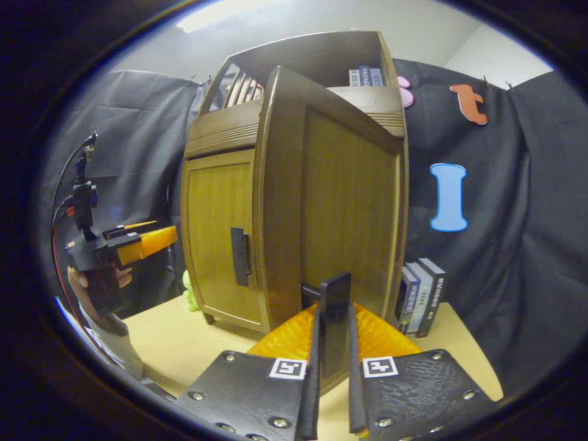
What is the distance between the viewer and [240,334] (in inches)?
20.71

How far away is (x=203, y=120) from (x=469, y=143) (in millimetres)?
990

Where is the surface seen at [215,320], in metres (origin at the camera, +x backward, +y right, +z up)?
(-0.589, -0.304, -0.400)

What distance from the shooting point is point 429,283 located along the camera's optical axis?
0.417 metres

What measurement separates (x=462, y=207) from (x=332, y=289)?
2.497 ft

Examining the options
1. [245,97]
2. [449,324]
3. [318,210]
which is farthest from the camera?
[245,97]

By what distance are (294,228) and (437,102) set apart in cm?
95.1

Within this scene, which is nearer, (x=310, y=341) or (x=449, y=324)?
(x=310, y=341)

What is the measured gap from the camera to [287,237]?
14.5cm

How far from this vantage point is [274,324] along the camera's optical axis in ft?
0.422

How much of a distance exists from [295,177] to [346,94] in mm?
344

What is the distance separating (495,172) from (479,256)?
1.379ft

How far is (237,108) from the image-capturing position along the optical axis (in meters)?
0.417

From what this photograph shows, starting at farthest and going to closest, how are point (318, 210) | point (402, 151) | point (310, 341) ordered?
point (402, 151) > point (318, 210) > point (310, 341)

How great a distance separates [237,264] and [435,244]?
704mm

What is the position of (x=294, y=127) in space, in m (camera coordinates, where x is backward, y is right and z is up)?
(-0.139, -0.003, 0.083)

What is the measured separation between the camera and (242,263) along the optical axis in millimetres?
395

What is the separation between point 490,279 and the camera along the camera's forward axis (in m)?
0.485

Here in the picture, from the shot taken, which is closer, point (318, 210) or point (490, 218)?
point (318, 210)

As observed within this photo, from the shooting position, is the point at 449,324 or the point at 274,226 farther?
the point at 449,324

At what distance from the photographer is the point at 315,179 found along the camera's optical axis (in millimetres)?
162

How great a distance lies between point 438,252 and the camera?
0.610m

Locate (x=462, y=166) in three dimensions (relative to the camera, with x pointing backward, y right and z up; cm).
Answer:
(-54.1, 65.4, 26.1)
